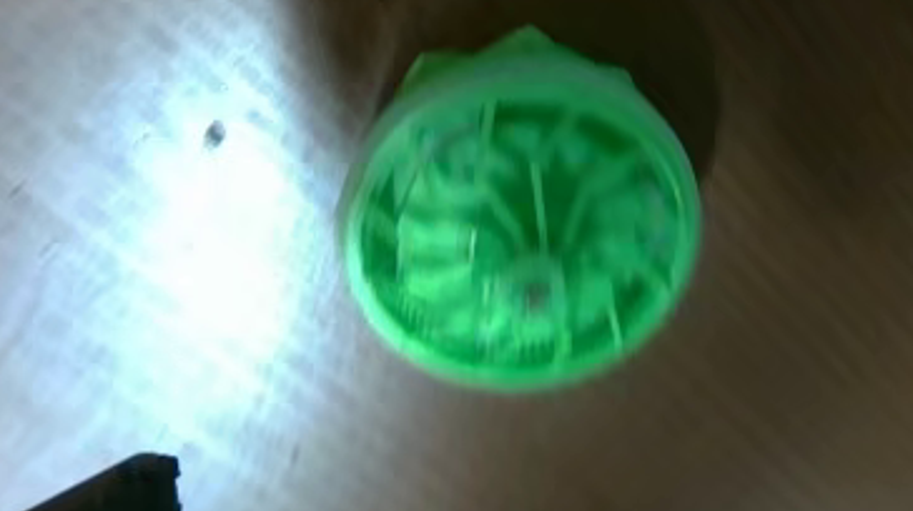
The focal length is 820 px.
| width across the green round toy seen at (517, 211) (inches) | 2.0 |
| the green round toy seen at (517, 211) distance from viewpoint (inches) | 4.4 |
